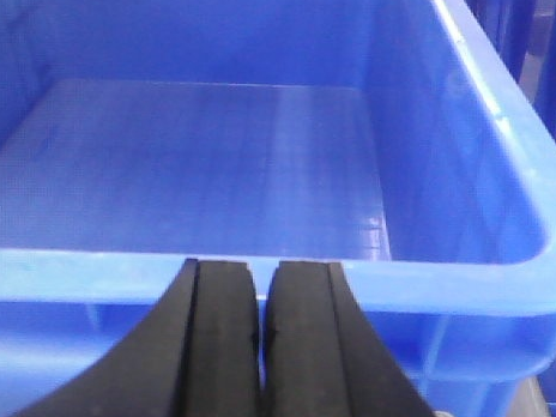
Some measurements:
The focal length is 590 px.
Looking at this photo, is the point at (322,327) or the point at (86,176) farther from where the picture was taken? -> The point at (86,176).
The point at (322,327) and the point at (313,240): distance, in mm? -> 281 mm.
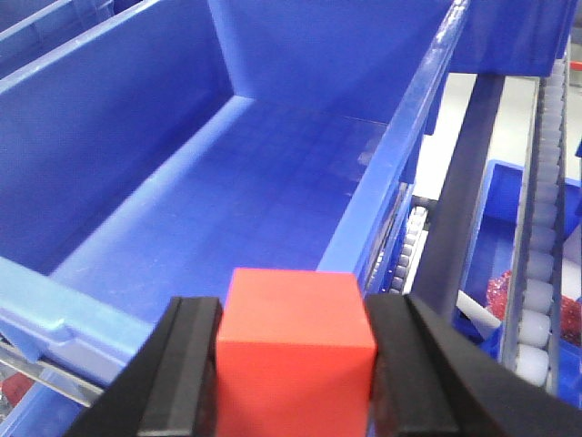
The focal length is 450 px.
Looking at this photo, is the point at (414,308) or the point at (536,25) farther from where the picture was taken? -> The point at (536,25).
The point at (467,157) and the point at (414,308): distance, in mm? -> 477 mm.
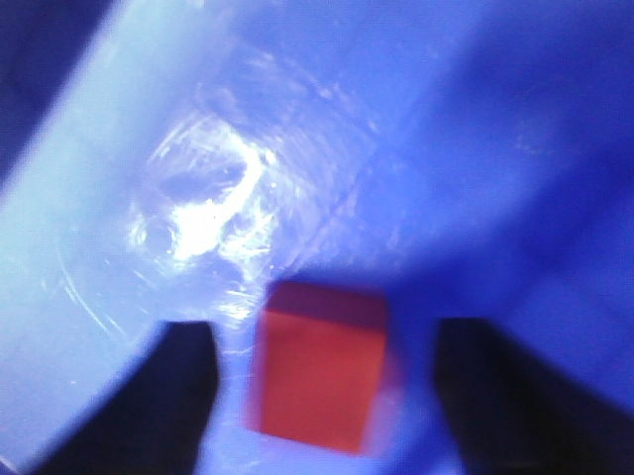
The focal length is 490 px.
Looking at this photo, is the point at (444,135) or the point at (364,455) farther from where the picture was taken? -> The point at (364,455).
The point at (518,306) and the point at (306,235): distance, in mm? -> 66 mm.
